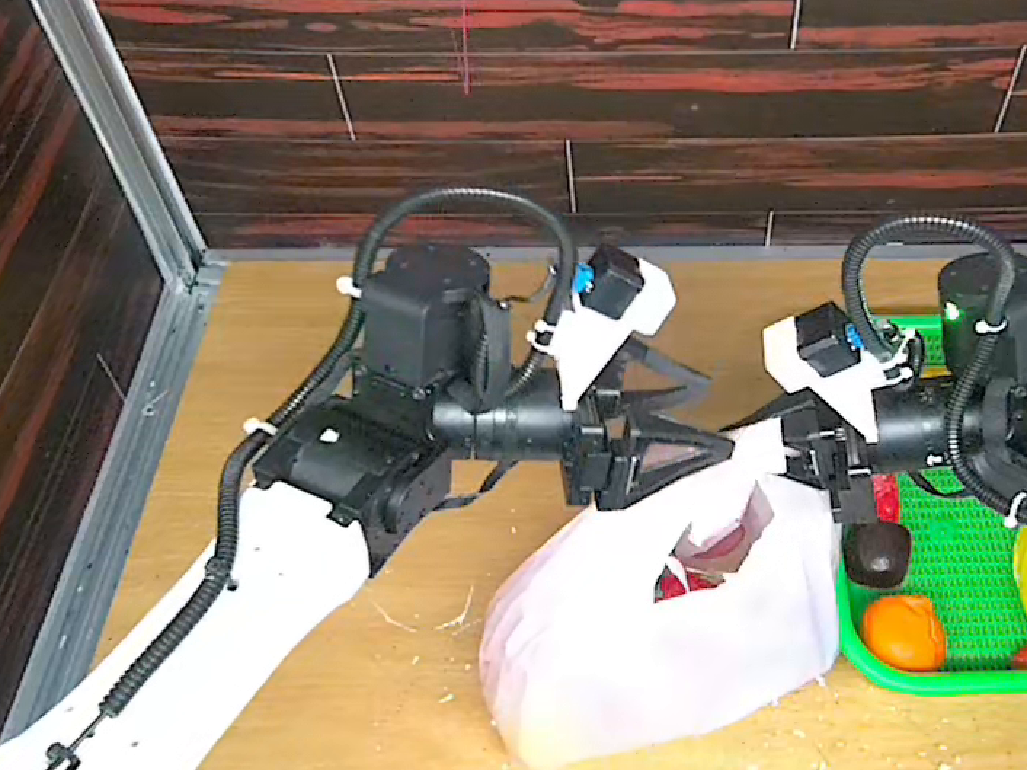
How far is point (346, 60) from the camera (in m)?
1.04
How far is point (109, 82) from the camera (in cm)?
104.7
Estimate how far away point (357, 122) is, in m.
1.10
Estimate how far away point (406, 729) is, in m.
0.88
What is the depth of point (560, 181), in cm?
116.7
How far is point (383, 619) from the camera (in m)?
0.95
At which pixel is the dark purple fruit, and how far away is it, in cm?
(876, 555), 92.5 cm
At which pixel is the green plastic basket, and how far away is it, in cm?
(984, 603), 94.0 cm
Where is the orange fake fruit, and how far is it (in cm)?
(905, 632), 86.7 cm
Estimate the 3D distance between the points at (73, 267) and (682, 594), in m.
0.71
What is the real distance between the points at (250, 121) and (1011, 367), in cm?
81.2
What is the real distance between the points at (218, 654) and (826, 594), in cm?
42.4
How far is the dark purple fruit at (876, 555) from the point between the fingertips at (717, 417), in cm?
32.5
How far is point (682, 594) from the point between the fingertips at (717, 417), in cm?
11.7
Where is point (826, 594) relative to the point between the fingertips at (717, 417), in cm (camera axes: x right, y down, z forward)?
8.2, 12.9, 7.7
